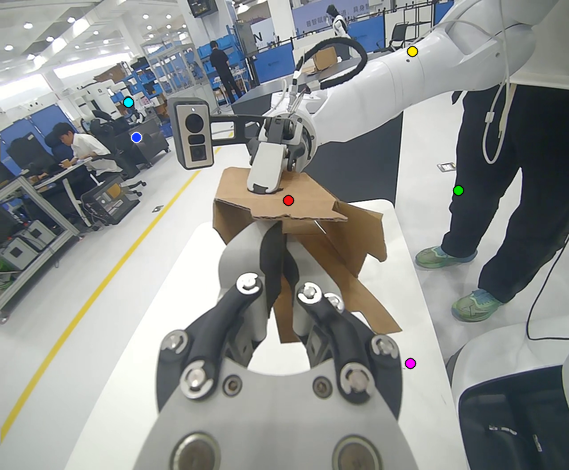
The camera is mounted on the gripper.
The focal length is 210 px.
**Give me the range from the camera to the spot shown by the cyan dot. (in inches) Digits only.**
144.7

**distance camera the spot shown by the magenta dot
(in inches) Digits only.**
11.5

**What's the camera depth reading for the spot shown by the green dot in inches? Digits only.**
30.4

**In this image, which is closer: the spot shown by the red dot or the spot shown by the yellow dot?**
spot shown by the red dot

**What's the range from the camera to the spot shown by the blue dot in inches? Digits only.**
140.4

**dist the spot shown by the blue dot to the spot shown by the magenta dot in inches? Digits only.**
181.8

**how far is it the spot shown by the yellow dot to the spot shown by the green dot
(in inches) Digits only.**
28.2

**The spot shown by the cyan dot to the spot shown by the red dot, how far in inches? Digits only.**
199.9

